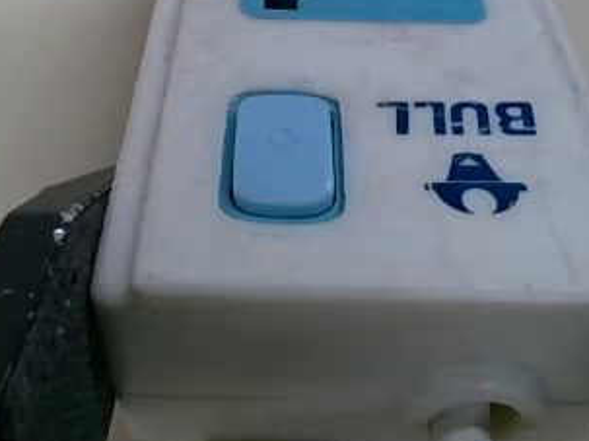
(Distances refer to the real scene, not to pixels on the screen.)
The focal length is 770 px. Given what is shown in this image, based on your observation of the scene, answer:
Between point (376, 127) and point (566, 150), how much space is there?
21 millimetres

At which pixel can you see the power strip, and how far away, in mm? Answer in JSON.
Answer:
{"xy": [374, 148], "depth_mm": 87}

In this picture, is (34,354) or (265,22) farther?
(265,22)

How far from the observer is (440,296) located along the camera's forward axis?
0.08 metres

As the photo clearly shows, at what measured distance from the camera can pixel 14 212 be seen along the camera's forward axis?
7.5cm

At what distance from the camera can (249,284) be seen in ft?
0.24

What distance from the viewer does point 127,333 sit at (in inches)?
3.05

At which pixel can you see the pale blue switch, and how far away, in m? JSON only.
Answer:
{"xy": [282, 156], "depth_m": 0.084}

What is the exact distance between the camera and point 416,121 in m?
0.09

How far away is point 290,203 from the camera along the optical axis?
80 millimetres

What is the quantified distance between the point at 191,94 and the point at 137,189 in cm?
1.5

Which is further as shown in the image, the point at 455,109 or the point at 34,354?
the point at 455,109

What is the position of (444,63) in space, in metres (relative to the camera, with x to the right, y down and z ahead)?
(0.019, -0.020, 0.096)

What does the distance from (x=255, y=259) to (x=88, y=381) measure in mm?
20

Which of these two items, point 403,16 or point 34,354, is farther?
point 403,16

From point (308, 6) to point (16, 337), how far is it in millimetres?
60

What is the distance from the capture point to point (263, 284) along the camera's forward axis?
0.07 meters

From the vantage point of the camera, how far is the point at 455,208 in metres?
0.08

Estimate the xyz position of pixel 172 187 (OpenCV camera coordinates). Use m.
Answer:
(-0.013, -0.004, 0.081)
